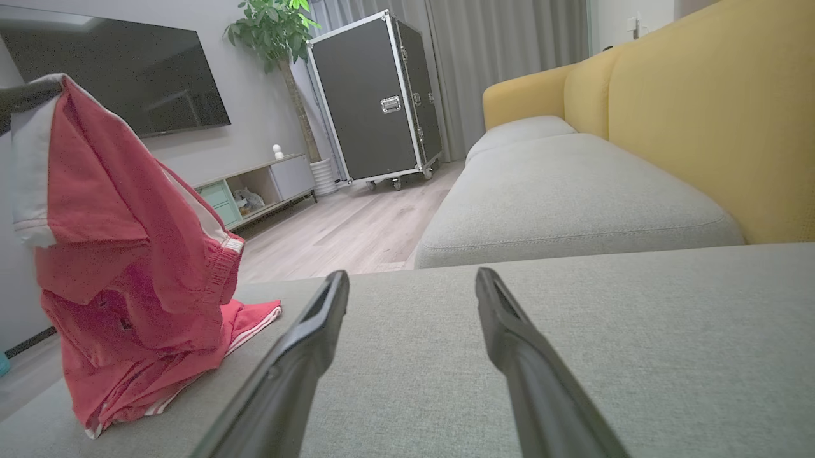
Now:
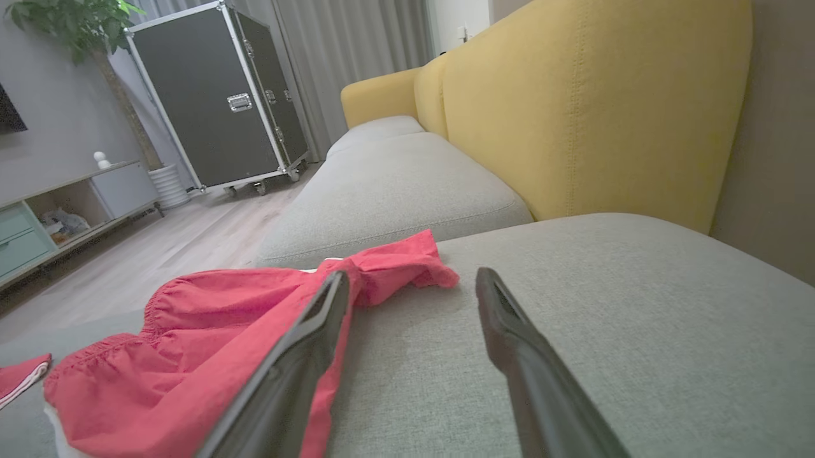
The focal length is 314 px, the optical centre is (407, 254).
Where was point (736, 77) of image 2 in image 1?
out of view
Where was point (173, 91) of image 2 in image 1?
[338, 95]
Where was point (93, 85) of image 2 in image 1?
[277, 90]
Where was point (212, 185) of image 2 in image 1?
[359, 178]
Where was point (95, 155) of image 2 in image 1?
[274, 147]
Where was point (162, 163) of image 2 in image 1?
[320, 156]
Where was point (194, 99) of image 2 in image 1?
[353, 102]
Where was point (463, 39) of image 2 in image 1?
[634, 32]
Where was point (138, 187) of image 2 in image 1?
[302, 176]
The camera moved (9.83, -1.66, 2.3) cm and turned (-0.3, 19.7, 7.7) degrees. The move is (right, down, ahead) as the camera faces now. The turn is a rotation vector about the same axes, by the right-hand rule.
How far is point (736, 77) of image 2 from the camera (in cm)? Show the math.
Same point in image 1: out of view, so can't triangulate
Depth ≈ 43.1 cm
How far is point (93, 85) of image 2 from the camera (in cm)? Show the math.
Same point in image 1: (277, 90)
Lens distortion: too large to triangulate
Depth ≈ 248.4 cm
